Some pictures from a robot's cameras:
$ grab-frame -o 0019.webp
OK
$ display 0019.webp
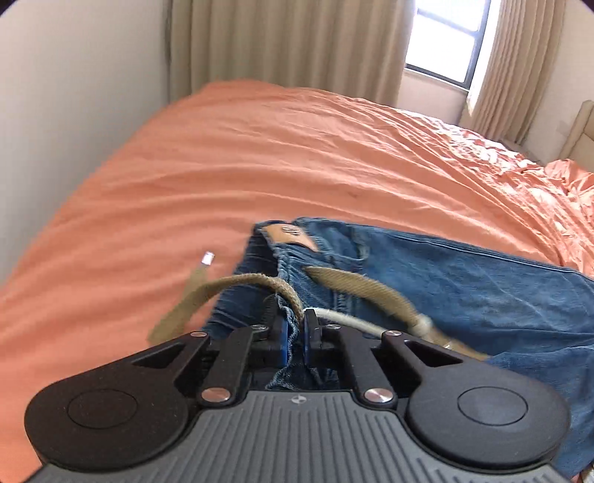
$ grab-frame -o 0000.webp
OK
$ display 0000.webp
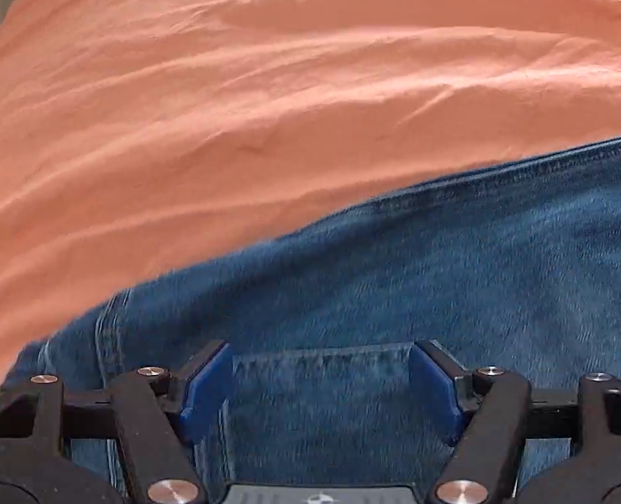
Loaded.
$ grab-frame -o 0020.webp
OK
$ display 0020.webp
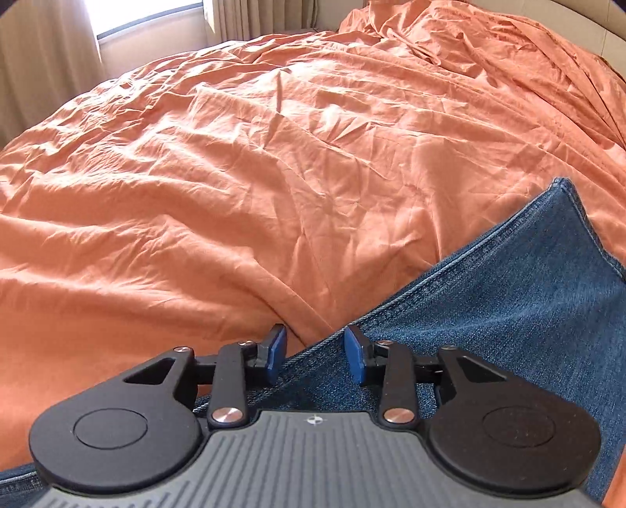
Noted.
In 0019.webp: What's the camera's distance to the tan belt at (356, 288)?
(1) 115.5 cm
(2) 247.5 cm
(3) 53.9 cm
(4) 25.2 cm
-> (4)
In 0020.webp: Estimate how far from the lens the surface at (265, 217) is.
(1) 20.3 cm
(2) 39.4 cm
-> (1)
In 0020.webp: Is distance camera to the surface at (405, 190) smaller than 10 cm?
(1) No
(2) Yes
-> (1)
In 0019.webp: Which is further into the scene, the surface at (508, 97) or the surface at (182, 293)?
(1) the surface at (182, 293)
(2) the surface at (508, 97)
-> (2)
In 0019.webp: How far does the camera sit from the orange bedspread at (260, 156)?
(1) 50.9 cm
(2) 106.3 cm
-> (1)
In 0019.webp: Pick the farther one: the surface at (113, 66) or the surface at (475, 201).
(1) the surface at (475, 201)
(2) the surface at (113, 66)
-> (2)
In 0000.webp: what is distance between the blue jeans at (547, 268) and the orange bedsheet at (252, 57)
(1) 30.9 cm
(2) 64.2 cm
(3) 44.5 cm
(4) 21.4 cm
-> (1)
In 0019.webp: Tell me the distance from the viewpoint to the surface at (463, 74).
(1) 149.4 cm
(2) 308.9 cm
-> (1)
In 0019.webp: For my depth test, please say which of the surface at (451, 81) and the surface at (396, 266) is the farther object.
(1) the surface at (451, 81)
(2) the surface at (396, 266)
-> (1)
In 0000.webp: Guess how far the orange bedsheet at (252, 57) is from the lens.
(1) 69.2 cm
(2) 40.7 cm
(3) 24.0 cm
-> (2)
